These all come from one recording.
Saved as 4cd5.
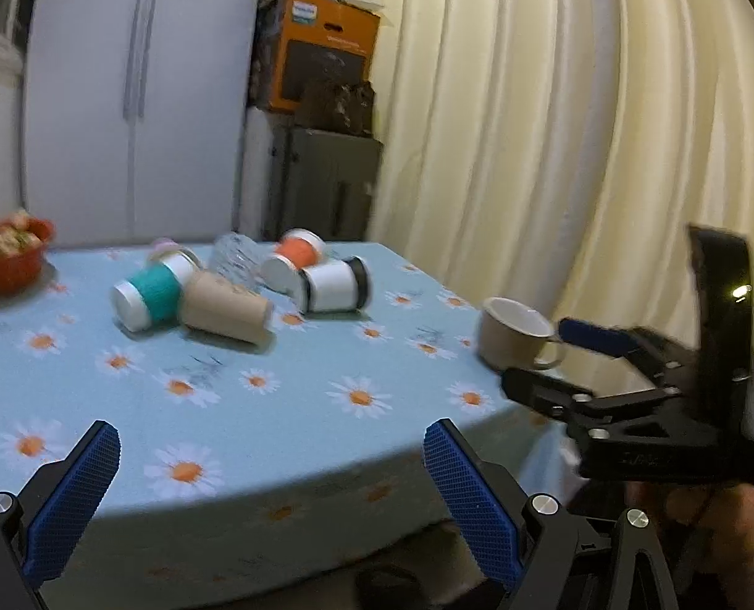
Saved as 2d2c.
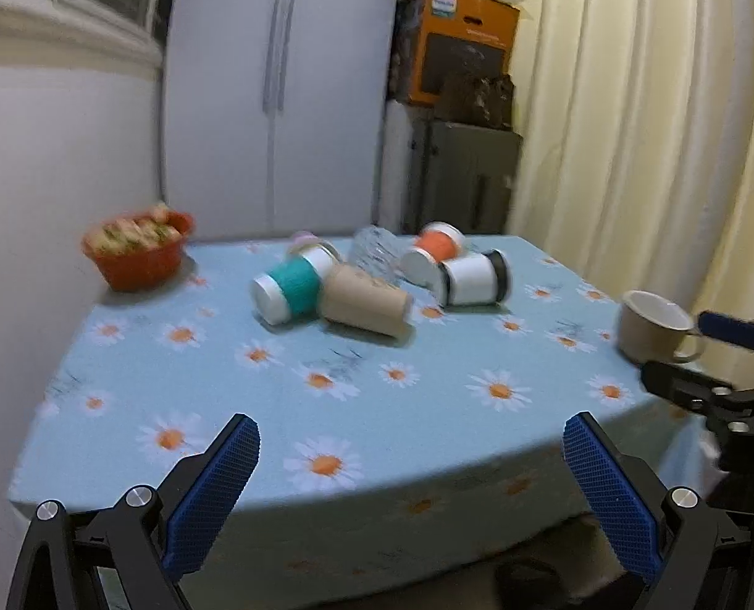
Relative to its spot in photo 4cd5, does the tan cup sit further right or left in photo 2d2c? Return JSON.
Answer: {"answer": "right"}
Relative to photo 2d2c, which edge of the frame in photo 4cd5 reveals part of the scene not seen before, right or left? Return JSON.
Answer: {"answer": "right"}
